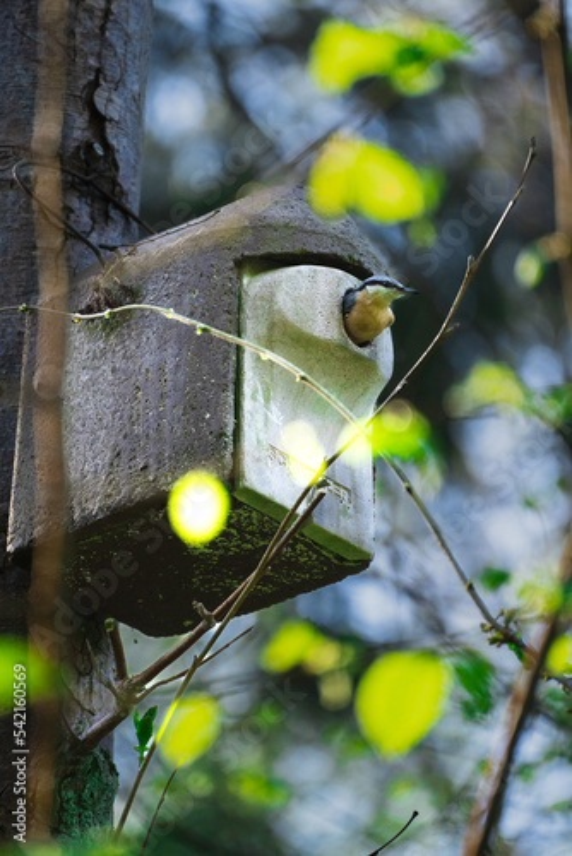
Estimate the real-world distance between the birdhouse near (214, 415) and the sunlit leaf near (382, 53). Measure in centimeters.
Roughly 21.4 cm
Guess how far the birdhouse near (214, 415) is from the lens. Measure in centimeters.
Roughly 95.4 cm
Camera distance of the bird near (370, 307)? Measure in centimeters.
Roughly 101.1 cm
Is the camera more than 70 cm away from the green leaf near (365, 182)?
Yes
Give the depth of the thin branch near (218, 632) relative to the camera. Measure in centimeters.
Roughly 85.5 cm
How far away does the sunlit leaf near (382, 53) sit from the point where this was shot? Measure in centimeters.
Roughly 86.8 cm
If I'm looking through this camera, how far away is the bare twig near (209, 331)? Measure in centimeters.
Roughly 94.9 cm
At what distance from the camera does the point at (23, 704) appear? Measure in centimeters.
Roughly 95.6 cm
